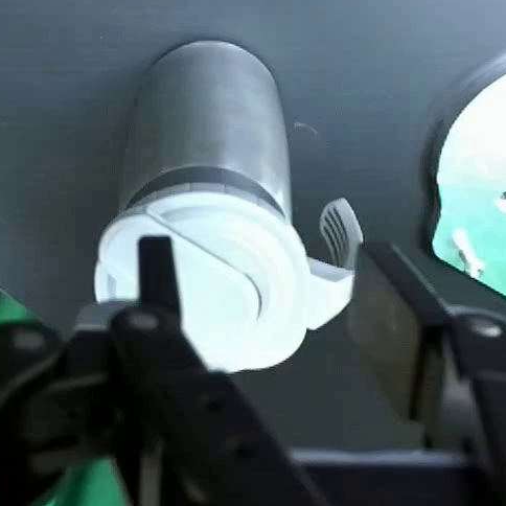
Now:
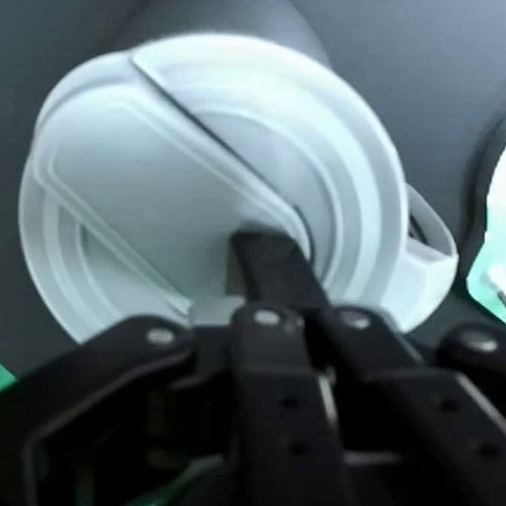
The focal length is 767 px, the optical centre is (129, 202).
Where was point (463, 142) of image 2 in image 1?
[415, 141]
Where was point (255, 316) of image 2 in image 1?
on the gripper
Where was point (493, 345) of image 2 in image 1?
on the gripper
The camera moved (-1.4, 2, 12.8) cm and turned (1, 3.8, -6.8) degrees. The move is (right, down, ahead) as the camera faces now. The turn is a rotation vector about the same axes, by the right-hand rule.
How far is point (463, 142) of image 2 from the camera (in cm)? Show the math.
Match in image 1: (415, 141)
Lens distortion: small
Corrected for the turn = (415, 141) rotated by (-1, -3.8, 6.8) degrees = (363, 186)
Parallax in x = 363 − 463 = -100 px
Pixels from centre = 363 − 129 = 234 px
Depth = (focal length × move right − pixels from centre × move ahead) ÷ parallax = (767 × (-1.4) − 234 × 12.8) ÷ (-100) = (-1073.8 − 2995.2) ÷ (-100) = -4069 ÷ (-100) = 40.7 cm
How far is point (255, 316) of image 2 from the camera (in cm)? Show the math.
Match in image 1: it moves with the camera, so can't triangulate
Depth ≈ 12.8 cm
